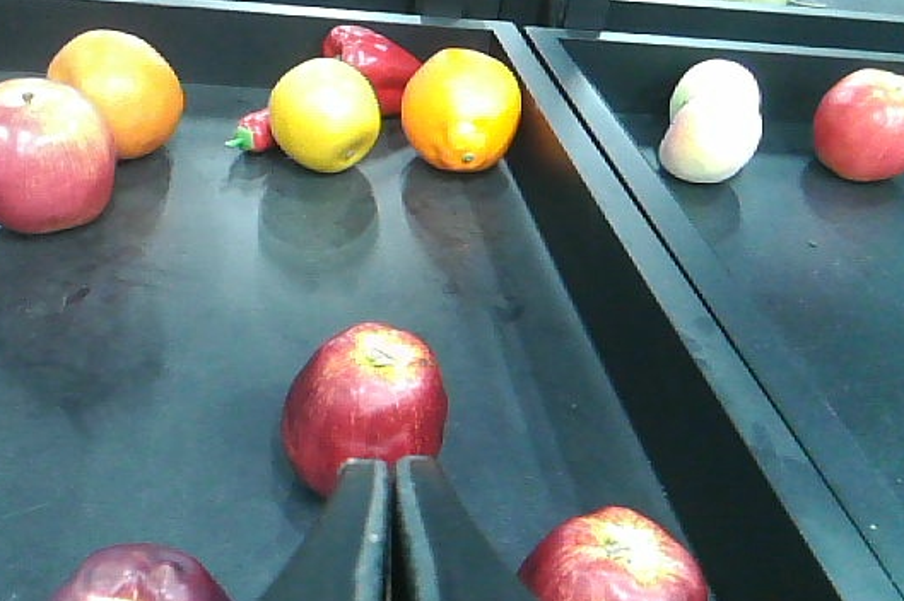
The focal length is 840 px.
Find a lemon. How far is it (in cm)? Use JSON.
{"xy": [325, 108], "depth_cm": 61.5}
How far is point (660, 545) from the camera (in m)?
0.304
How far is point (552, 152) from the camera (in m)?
0.610
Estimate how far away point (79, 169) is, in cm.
52.2
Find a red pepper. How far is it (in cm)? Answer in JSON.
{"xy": [385, 64], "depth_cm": 72.4}
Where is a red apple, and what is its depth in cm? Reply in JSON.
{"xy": [610, 572], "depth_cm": 29.4}
